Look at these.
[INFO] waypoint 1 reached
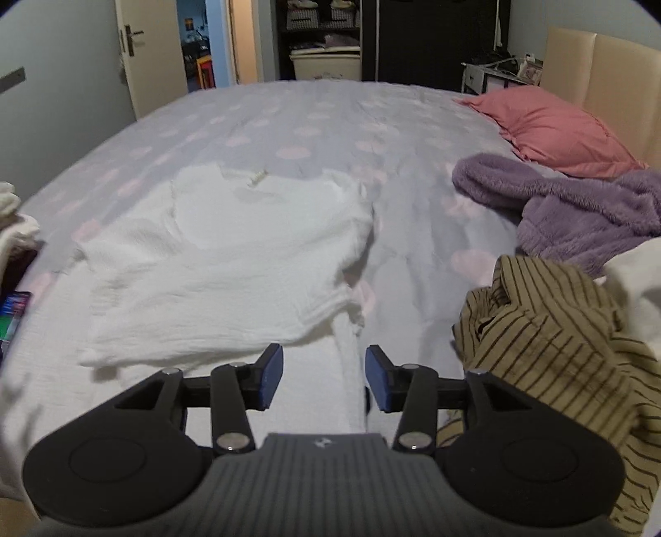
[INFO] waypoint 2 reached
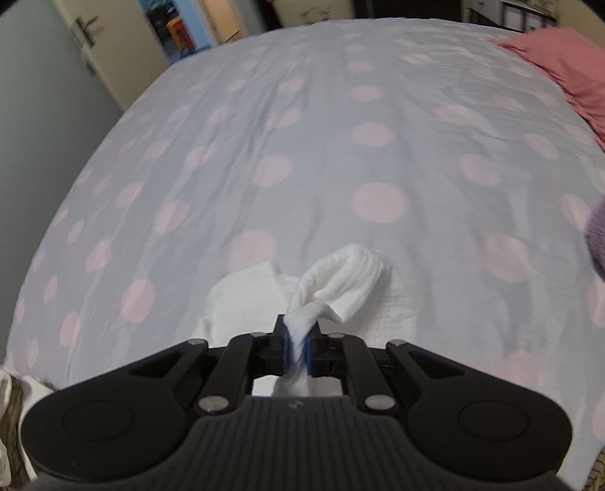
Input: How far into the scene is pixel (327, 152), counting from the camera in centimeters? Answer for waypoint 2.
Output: 40.7
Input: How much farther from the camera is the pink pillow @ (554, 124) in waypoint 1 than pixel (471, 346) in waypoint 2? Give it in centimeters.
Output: 36.8
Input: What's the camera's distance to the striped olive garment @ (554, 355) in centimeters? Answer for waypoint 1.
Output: 17.9
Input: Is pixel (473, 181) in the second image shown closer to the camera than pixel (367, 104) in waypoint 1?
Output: Yes
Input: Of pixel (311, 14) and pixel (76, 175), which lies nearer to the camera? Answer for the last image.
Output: pixel (76, 175)
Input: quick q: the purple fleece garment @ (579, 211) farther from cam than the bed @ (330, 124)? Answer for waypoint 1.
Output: No
